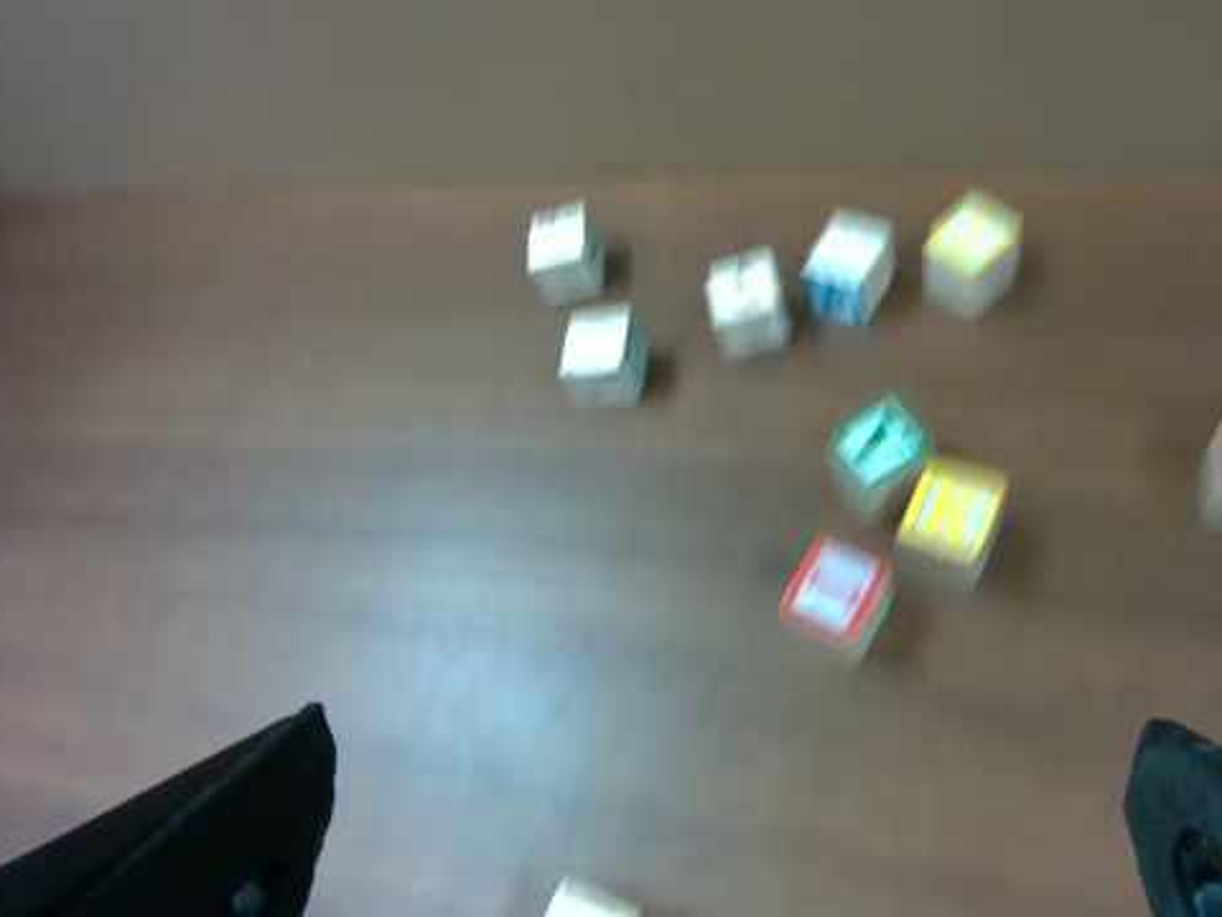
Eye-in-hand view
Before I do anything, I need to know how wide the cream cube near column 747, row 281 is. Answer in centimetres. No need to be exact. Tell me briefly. The estimated width of the cream cube near column 747, row 281 is 3 centimetres.
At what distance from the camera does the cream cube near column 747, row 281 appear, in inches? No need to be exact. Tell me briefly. In camera coordinates, the cream cube near column 747, row 281 has a depth of 15 inches.
